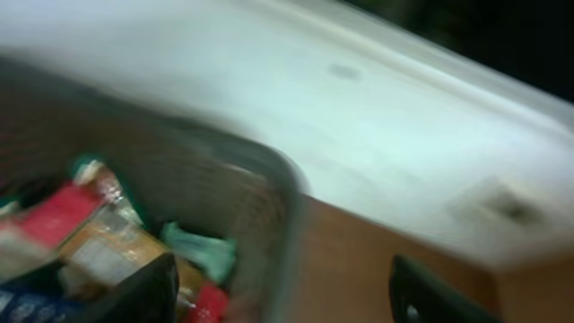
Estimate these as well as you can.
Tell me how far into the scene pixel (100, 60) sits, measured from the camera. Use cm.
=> Somewhere near 50.7 centimeters.
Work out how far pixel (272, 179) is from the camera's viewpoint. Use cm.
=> Maybe 36.7 centimeters.
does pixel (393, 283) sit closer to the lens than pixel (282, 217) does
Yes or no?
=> Yes
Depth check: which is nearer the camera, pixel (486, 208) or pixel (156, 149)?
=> Pixel (156, 149) is in front.
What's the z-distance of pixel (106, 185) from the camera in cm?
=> Estimated at 40.1 centimeters.
